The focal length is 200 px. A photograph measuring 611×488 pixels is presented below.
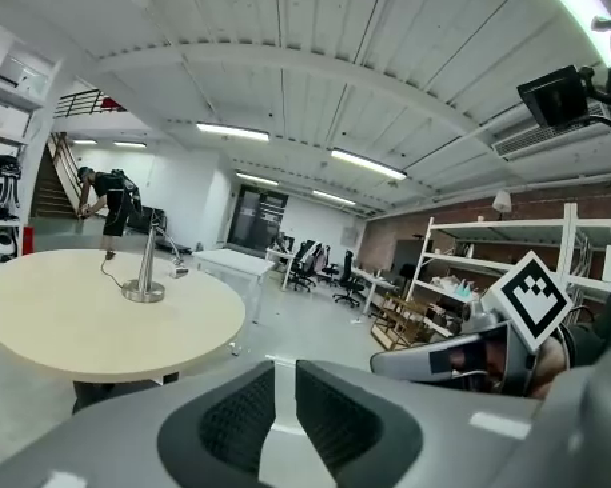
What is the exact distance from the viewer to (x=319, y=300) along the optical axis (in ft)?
13.711

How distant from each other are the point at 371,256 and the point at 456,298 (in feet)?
11.245

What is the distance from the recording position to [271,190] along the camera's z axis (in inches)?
193.91

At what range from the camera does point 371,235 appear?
5884mm

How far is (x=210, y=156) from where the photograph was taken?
4413mm

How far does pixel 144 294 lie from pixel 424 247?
10.992 ft

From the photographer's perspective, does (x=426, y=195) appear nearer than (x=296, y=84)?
No

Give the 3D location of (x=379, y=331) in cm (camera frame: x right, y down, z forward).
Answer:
(115.3, 131.2, 283.4)

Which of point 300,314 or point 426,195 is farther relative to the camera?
point 426,195

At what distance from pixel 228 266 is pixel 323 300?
3165 millimetres

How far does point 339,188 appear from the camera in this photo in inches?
202.75

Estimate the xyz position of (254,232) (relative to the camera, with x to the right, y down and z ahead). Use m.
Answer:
(-1.275, -0.296, 4.911)

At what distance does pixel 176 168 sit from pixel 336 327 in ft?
16.555

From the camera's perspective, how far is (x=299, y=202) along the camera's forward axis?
5.073m

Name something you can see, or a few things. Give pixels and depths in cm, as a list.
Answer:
- lamp (147,267): 54.9 cm

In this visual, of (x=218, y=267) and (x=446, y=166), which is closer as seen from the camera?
(x=218, y=267)

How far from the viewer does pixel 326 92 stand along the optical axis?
7.178 feet

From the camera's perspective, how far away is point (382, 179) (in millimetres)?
4209
